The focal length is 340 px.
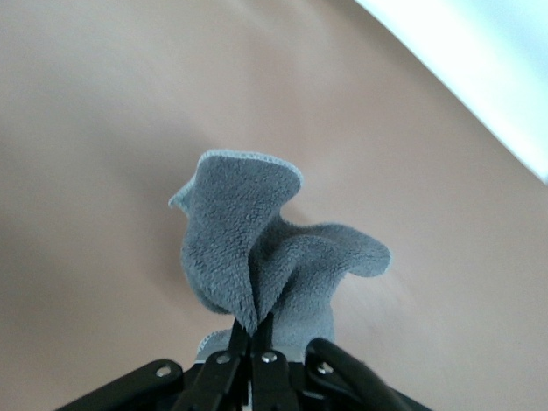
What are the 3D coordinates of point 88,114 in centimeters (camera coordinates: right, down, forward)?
(-22.5, -11.1, 41.0)

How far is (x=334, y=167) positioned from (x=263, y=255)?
0.917 feet

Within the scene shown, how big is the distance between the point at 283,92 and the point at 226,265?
1.059 feet

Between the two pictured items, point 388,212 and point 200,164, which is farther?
point 388,212

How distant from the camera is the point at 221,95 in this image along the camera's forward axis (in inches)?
16.33

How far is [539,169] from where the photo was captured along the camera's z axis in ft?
1.362

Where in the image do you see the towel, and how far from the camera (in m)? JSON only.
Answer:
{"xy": [265, 256], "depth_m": 0.158}

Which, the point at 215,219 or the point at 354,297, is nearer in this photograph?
the point at 215,219

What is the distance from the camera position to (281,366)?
109mm

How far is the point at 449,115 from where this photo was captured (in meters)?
0.420

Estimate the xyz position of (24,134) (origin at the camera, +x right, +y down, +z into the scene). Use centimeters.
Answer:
(-30.2, -8.7, 40.8)

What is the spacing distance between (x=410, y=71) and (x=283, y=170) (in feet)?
1.140

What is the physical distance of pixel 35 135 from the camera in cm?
40.8

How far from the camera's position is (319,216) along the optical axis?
1.359ft

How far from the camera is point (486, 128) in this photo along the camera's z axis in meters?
0.419

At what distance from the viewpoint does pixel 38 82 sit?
411 millimetres

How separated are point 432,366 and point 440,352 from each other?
1.9cm

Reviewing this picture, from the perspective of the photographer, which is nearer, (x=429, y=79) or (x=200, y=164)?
(x=200, y=164)
